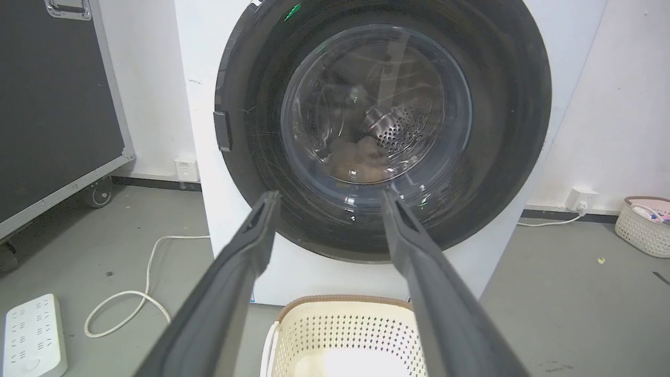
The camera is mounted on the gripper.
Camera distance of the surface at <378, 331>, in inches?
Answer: 21.2 inches.
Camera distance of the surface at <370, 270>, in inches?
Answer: 21.7 inches.
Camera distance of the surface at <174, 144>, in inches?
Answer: 41.2 inches.
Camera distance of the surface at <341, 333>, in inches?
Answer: 21.4 inches.
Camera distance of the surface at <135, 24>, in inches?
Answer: 33.2 inches.
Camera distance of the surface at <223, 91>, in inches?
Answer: 14.7 inches.
